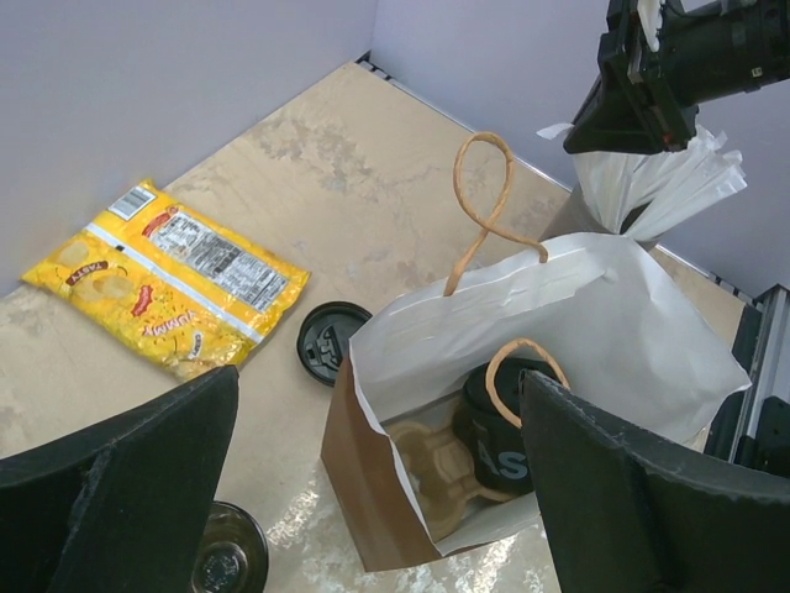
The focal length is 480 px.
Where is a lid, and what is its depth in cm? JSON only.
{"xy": [327, 330], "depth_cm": 51.4}
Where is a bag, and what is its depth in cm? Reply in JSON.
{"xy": [635, 349], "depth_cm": 33.6}
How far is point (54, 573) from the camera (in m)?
0.070
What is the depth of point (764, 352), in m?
0.635
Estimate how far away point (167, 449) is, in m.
0.102
